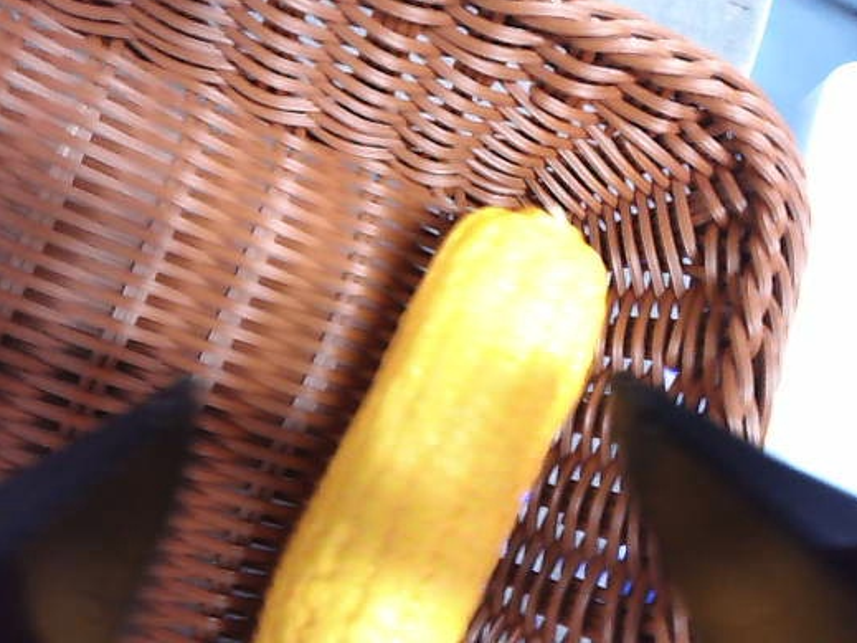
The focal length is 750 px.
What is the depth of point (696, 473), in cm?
11.1
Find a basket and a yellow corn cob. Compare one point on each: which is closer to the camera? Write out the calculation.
Basket: at (200, 167), depth: about 20.2 cm
Yellow corn cob: at (390, 556), depth: about 16.6 cm
Depths: 16.6 < 20.2
Closer to the camera: yellow corn cob
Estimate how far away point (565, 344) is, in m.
0.18
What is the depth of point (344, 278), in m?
0.21
